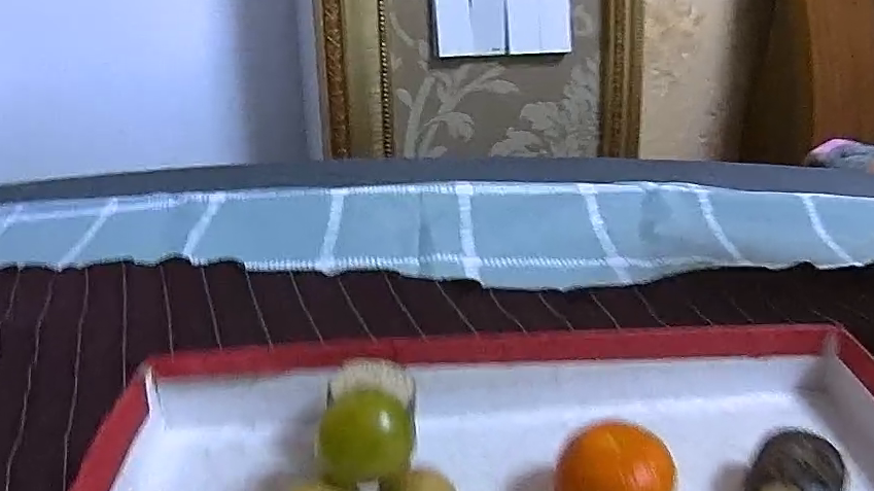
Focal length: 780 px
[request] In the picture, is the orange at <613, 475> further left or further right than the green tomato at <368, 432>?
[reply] right
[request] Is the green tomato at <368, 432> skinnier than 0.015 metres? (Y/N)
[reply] N
